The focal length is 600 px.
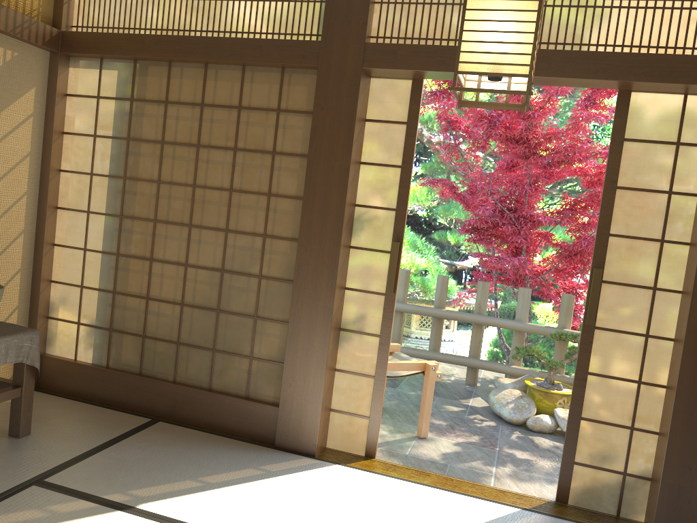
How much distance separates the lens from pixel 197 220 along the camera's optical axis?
3.76 meters

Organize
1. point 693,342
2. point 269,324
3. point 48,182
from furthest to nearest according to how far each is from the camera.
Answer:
point 48,182 → point 269,324 → point 693,342

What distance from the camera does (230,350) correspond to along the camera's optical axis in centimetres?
373

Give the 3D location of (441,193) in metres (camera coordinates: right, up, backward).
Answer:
(1.10, 0.80, -7.13)

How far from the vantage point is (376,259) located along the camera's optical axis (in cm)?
356

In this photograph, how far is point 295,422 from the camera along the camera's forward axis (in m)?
3.53

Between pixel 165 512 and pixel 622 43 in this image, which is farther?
pixel 622 43

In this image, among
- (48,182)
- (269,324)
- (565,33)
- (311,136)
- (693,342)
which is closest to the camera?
(693,342)

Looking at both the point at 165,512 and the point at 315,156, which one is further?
the point at 315,156

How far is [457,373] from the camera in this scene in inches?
267

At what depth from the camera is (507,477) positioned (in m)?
3.81

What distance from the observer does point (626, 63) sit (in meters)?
2.96

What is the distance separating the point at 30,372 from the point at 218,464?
1.13m

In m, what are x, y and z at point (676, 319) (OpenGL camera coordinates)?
(1.69, -0.30, -3.12)

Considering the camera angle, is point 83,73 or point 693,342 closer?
point 693,342

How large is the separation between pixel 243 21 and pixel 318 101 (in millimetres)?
739

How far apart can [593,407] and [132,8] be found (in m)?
3.65

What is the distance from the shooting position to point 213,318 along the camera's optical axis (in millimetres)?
3758

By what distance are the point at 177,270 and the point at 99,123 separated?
111 cm

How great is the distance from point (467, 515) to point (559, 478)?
64cm

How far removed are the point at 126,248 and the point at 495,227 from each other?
3822mm

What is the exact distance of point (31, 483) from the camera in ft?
9.19

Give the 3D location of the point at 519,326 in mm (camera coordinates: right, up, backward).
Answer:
(1624, -617, -5726)
